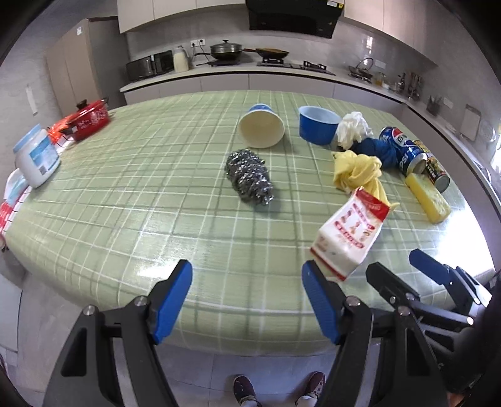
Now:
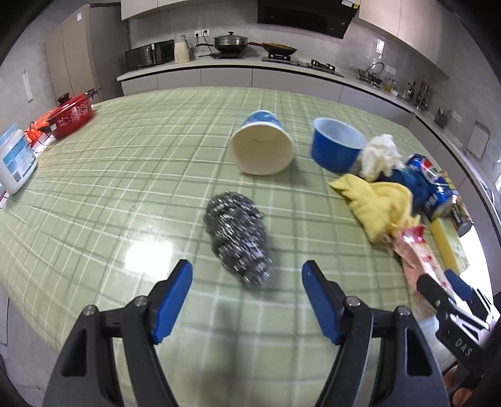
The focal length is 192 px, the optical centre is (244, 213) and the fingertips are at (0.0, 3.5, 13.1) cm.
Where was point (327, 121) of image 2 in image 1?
[311, 108]
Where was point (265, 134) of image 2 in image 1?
[263, 120]
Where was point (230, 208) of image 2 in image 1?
[243, 157]
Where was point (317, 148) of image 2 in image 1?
[303, 128]
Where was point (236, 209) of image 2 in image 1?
[246, 158]
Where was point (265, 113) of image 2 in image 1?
[261, 105]
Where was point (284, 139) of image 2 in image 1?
[277, 121]
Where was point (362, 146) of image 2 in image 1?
[337, 122]
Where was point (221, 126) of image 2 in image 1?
[229, 119]
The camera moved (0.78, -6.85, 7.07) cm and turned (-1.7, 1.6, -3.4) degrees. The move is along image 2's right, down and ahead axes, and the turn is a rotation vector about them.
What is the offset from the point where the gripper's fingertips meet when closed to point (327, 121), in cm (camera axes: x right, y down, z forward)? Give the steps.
Match in image 1: (311, 108)
Lens distortion: too large to triangulate
Estimated depth ~ 24.5 cm
Right of the camera ~ 12.6 cm
Down from the camera ~ -13.9 cm
Offset = (right, down, depth) - fingertips = (12.6, -13.9, 24.5) - (0.0, 3.5, 13.1) = (12.6, -17.4, 11.4) cm
Is that point where the fingertips would close? no
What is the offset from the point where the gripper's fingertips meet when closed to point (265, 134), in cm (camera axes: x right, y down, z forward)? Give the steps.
Match in image 1: (263, 120)
Lens distortion: too large to triangulate
Estimated depth ~ 19.2 cm
Right of the camera ~ 2.3 cm
Down from the camera ~ -8.5 cm
Offset = (right, down, depth) - fingertips = (2.3, -8.5, 19.2) - (0.0, 3.5, 13.1) = (2.3, -12.0, 6.1) cm
Is that point where the fingertips would close? no
